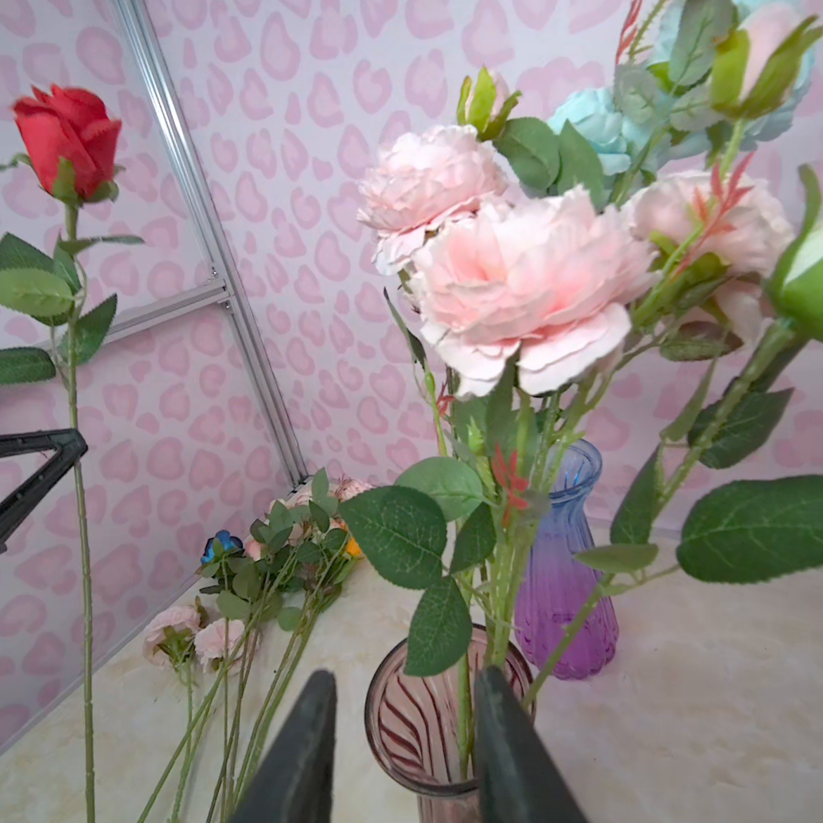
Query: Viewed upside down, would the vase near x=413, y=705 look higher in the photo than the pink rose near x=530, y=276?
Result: Yes.
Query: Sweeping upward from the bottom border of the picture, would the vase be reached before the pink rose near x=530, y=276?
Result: Yes.
